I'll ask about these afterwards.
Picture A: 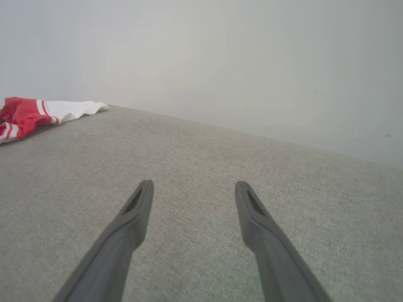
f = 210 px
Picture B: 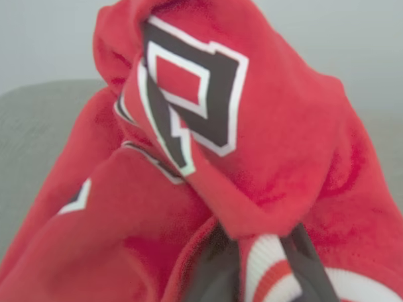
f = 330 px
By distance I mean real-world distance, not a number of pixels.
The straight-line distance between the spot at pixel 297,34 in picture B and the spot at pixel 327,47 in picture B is 47 mm.
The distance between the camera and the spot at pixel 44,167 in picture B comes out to 280 mm.
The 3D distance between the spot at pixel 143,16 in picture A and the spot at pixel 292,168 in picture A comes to 531 mm.
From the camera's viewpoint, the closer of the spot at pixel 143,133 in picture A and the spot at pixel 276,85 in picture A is the spot at pixel 143,133 in picture A.
